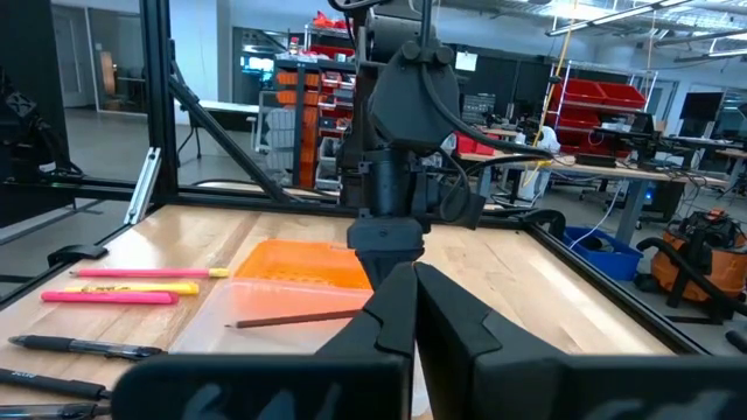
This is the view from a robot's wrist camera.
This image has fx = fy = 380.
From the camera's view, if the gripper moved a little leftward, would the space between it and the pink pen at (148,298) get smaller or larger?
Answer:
smaller
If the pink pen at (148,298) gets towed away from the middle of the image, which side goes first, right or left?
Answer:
left
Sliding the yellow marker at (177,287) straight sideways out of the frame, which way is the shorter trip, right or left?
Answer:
left
